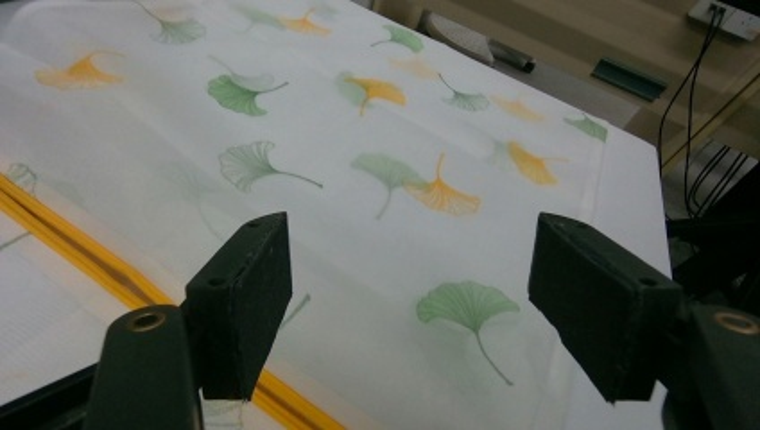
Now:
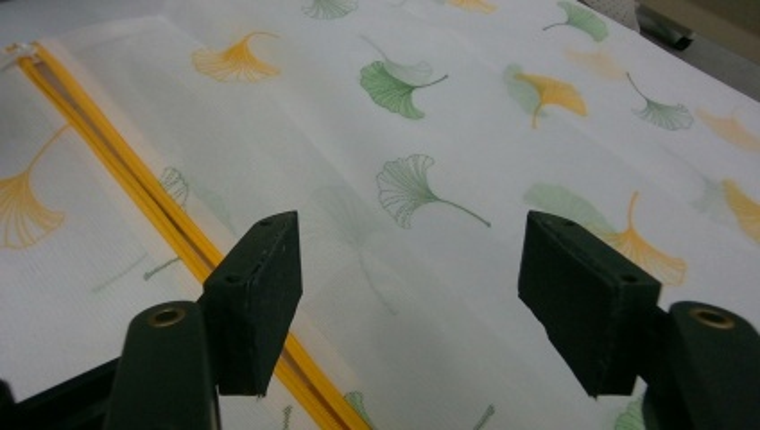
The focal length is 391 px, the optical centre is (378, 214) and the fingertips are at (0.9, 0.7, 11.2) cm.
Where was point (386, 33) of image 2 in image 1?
[232, 53]
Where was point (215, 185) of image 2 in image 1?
[66, 174]
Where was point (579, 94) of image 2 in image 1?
[400, 89]
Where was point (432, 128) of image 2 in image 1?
[273, 121]
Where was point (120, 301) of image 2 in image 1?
out of view
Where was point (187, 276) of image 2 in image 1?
[39, 247]
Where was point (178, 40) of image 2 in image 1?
[17, 59]
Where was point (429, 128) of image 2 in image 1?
[270, 121]
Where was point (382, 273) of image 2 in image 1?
[221, 218]
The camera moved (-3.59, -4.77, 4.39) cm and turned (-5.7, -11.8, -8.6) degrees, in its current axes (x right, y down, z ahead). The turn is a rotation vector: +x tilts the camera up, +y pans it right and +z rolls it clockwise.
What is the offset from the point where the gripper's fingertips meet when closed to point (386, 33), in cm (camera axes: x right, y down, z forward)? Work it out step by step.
Same point in image 1: (232, 53)
Lens distortion: small
Corrected for the turn = (232, 53) rotated by (5.7, 11.8, 8.6) degrees = (341, 0)
Parallax in x = 341 − 386 = -45 px
Pixels from centre = 341 − 378 = -37 px
Depth = (focal length × move right − pixels from centre × move ahead) / parallax = (391 × (-3.59) − (-37) × 4.39) / (-45) = (-1403.69 − (-162.43)) / (-45) = -1241.26 / (-45) = 27.6 cm
Right of the camera = (x − centre x) × depth / focal length = (386 − 378) × 27.6 / 391 = 0.6 cm
Down from the camera = (y − centre y) × depth / focal length = (33 − 214) × 27.6 / 391 = -12.8 cm
From the fingertips = (right, down, depth) − fingertips = (0.6, -12.8, 27.6) − (0.9, 0.7, 11.2) = (-0.3, -13.5, 16.4) cm
Between the fingers? no
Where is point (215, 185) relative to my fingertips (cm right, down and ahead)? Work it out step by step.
Same point in image 1: (66, 174)
Lens distortion: small
Corrected for the turn = (66, 174) rotated by (5.7, 11.8, 8.6) degrees = (187, 106)
Parallax in y = 106 − 185 = -79 px
Pixels from centre = 106 − 214 = -108 px
Depth = (focal length × move down − pixels from centre × move ahead) / parallax = (391 × (-4.77) − (-108) × 4.39) / (-79) = (-1865.07 − (-474.12)) / (-79) = -1390.95 / (-79) = 17.6 cm
Right of the camera = (x − centre x) × depth / focal length = (215 − 378) × 17.6 / 391 = -7.3 cm
Down from the camera = (y − centre y) × depth / focal length = (185 − 214) × 17.6 / 391 = -1.3 cm
From the fingertips = (right, down, depth) − fingertips = (-7.3, -1.3, 17.6) − (0.9, 0.7, 11.2) = (-8.2, -2.0, 6.4) cm
Between the fingers? no
